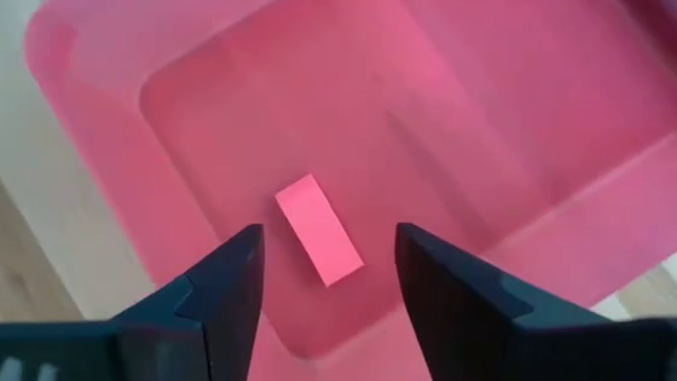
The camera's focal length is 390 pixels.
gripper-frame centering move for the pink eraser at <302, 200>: left 0.9 cm, then down 2.3 cm
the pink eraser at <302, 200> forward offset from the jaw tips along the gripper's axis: 7.7 cm
